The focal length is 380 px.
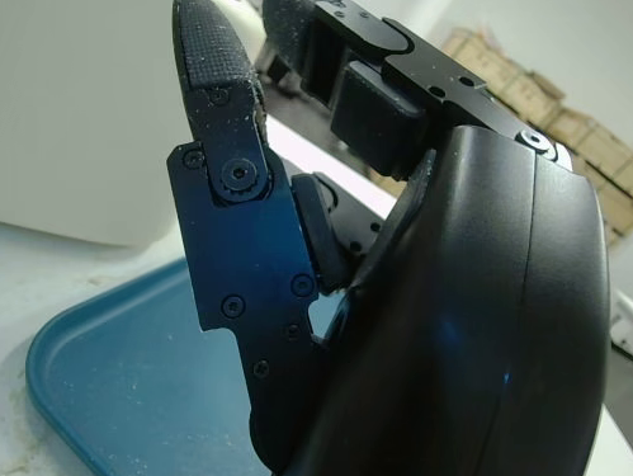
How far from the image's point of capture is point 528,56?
2599 mm

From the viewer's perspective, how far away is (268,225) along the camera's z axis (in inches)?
2.89

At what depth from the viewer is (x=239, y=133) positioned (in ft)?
0.24

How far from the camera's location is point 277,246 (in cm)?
7.3

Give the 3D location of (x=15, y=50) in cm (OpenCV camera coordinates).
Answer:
(-13.9, -8.7, 17.6)

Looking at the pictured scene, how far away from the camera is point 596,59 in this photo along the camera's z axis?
2511mm

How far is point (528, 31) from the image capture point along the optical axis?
8.321 ft

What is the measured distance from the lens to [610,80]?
2541mm

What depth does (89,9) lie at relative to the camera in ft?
0.57

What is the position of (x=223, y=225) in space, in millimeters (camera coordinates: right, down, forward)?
(-17, -2, 73)

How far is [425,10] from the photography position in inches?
104.06

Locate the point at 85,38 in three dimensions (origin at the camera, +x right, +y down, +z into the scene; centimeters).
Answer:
(-11.0, -9.5, 18.1)
